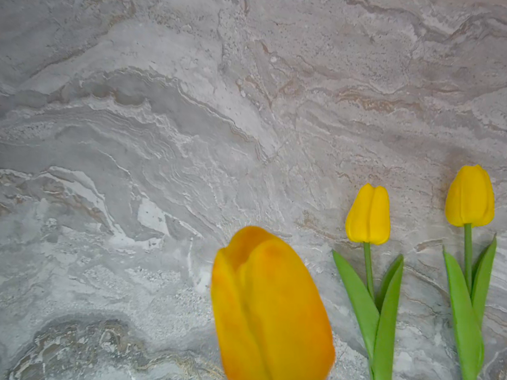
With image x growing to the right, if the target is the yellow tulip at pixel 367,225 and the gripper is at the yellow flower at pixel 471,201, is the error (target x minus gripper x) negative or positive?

negative

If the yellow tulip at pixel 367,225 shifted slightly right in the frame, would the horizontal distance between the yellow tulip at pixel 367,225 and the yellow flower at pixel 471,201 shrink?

yes

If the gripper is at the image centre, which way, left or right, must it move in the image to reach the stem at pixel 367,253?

right

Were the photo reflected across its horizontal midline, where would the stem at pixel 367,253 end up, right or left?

right

